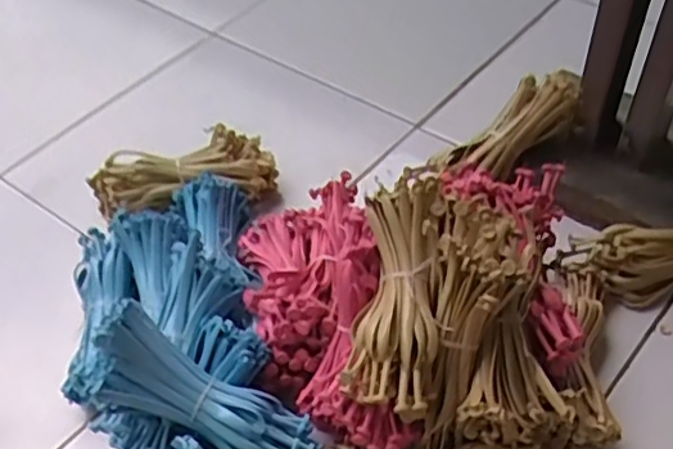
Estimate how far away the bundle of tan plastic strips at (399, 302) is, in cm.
64.0
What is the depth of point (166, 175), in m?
0.880
